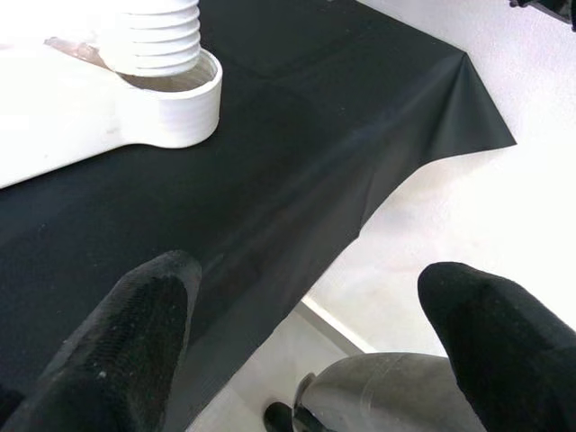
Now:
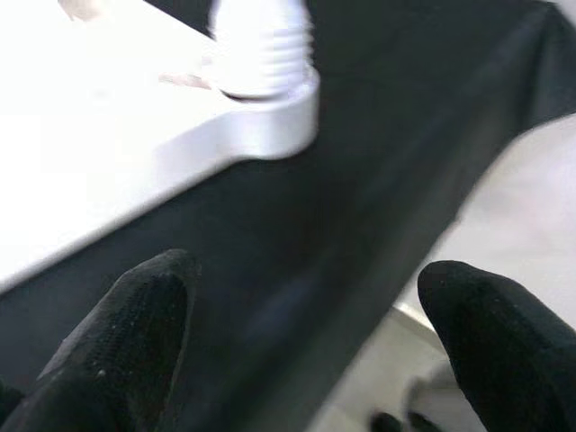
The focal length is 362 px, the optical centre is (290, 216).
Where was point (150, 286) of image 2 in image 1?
on the gripper
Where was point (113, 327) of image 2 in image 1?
on the gripper
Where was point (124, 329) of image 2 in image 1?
on the gripper
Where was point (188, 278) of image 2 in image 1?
on the gripper
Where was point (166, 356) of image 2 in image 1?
on the gripper
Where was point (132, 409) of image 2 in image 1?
on the gripper
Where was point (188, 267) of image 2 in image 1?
on the gripper
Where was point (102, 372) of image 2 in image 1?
on the gripper
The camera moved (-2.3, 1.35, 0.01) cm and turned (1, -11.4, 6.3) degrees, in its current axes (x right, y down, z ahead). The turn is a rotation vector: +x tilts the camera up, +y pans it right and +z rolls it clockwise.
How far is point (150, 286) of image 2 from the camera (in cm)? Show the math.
Match in image 1: it moves with the camera, so can't triangulate
Depth: about 7.5 cm
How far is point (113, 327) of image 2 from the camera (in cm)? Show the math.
Match in image 1: it moves with the camera, so can't triangulate
Depth: about 6.4 cm
